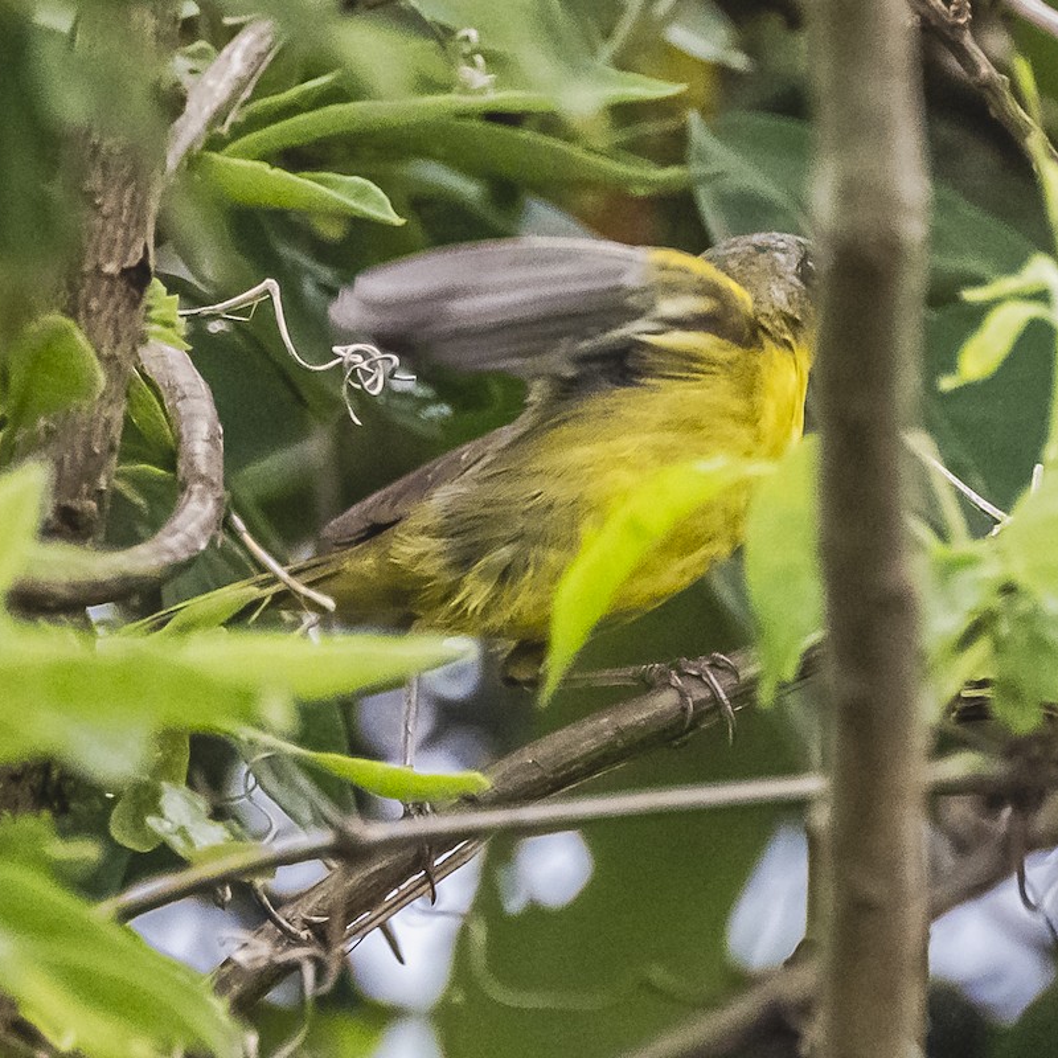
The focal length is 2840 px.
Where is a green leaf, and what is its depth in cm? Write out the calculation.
Location: (508, 158)
Opposite edges: (322, 144), (687, 176)
Apparent span = sqrt((687 - 322)^2 + (176 - 144)^2) = 366 px
Actual span ≈ 4.8 cm
Distance = focal length * actual span / apparent span = 2840 * 4.8 / 366 = 37.2 cm
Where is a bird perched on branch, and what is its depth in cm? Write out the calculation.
Location: (575, 426)
Opposite edges: (232, 611), (808, 254)
Apparent span = sqrt((808 - 232)^2 + (611 - 254)^2) = 678 px
Actual span ≈ 10.4 cm
Distance = focal length * actual span / apparent span = 2840 * 10.4 / 678 = 43.6 cm
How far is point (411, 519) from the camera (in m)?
0.440
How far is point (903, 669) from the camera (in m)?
0.216
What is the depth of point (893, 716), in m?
0.217
